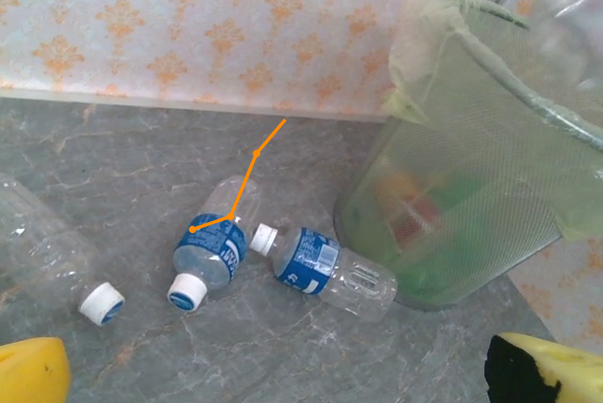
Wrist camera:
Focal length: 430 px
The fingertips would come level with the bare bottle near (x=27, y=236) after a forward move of 23 centimetres.
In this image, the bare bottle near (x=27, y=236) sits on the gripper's left.
